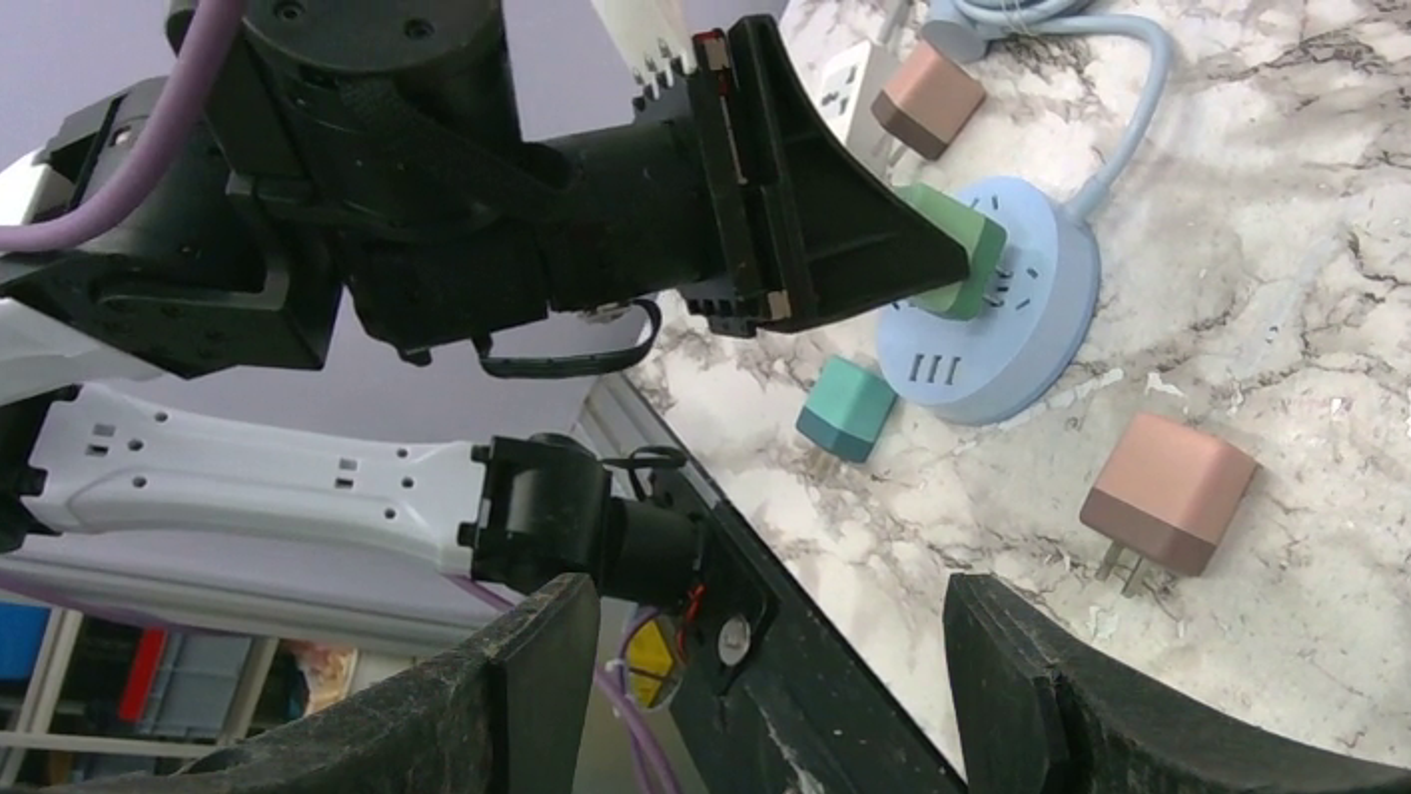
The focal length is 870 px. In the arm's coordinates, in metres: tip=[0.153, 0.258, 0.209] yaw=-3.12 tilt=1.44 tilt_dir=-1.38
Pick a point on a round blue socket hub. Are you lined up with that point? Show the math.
Round blue socket hub: at (972, 368)
Where the gripper would land, going straight down: (1295, 728)
Gap right in the image ≈ -0.080 m
Gap up in the image ≈ 0.162 m
Image right, in the arm's axes = (cos(yaw), sin(yaw)) = (cos(-3.12), sin(-3.12)) = (-1.000, -0.022)
Image up, in the arm's axes = (-sin(yaw), cos(yaw)) = (0.022, -1.000)
Move = gap right × image right + gap up × image up = -0.080 × (-1.000, -0.022) + 0.162 × (0.022, -1.000) = (0.084, -0.160) m
Goal = tip + move = (0.153, 0.258) + (0.084, -0.160) = (0.237, 0.098) m
Distance to move = √(0.084² + (-0.160)²) = 0.181 m
Lined up (within 0.02 m)? 0.181 ≥ 0.02, so no
